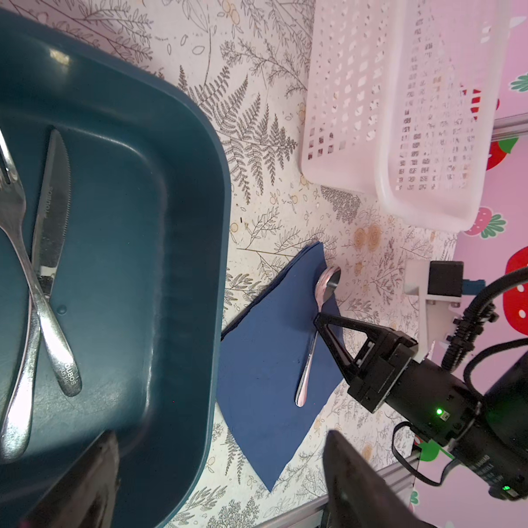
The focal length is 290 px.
### Hey, if someone wanted to slide the spoon located at 329,279 so it lines up with the gripper, would they push it right or left in the photo?
Left.

### To widen the gripper's gap from the knife located at 54,202, is a move to the left or to the right needed?
Right.

### Destination is the knife located at 54,202. Moving the spoon located at 329,279 there: closer to the camera or farther from the camera?
Closer.

